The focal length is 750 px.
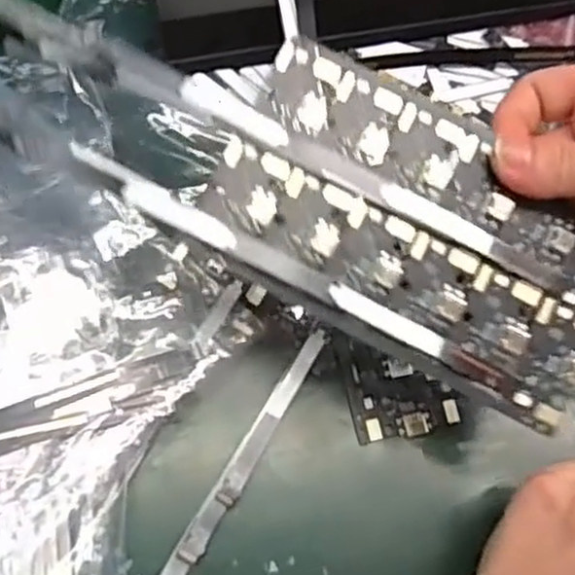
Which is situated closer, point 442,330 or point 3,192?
point 442,330

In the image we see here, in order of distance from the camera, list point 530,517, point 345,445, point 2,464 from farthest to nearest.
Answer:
point 345,445
point 2,464
point 530,517

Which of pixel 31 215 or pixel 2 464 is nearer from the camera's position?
pixel 2 464

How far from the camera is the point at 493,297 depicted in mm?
241

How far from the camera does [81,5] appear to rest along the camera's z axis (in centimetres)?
33.6

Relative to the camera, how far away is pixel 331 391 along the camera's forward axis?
0.29 meters

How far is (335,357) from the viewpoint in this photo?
0.948 feet

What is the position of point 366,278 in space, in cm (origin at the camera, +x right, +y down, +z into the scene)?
(2.5, -0.3, 24.1)

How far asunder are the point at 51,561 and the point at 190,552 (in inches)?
1.84

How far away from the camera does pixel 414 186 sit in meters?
0.24

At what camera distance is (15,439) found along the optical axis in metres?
0.26

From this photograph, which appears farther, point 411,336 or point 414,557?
point 414,557

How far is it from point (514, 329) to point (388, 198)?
5.7 cm

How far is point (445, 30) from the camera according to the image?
341 millimetres

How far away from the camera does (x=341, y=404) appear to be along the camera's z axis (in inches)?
11.31

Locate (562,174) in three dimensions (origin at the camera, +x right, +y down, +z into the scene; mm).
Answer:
(83, -34, 229)

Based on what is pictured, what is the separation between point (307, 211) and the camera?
24.3 centimetres

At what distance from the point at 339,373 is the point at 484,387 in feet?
0.22

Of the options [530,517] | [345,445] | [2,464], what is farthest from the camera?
[345,445]

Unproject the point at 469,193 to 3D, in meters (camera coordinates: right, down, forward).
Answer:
(0.059, -0.031, 0.244)

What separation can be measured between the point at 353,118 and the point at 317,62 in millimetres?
22

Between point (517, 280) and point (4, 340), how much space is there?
180 millimetres

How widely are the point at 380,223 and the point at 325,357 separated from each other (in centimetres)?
6.9
